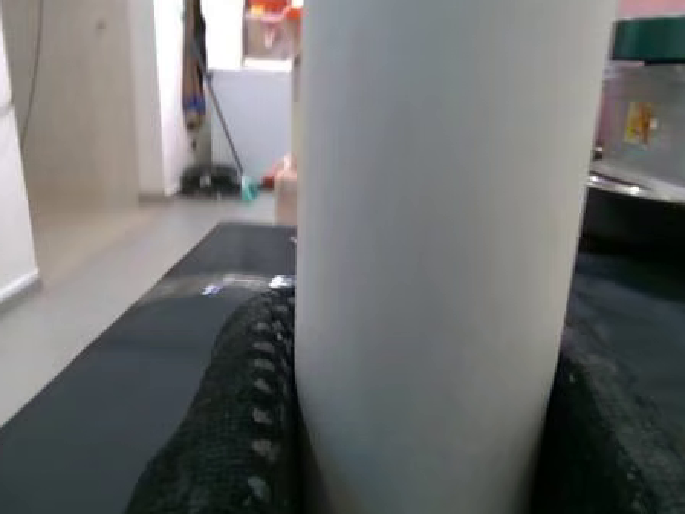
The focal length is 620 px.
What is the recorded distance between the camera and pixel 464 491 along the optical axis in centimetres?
6.8

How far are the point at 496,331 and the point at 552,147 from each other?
0.062 ft

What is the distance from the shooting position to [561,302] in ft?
0.22

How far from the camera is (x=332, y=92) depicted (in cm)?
6.3

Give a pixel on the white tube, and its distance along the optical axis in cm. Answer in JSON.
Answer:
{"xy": [445, 270], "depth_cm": 6.1}

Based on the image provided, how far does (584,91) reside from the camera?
6.2cm

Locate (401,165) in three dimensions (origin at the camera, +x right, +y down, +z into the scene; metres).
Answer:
(0.006, -0.009, 0.061)

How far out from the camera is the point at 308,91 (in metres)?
0.07

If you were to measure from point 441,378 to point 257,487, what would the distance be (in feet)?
0.07

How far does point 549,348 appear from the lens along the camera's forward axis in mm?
67

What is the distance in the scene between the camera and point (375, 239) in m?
0.06

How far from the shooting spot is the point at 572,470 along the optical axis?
0.07m

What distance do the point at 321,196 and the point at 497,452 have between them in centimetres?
3.4

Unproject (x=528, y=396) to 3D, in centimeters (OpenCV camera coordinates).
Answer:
(2.1, 1.5, 6.7)

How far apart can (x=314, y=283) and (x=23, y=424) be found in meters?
0.37
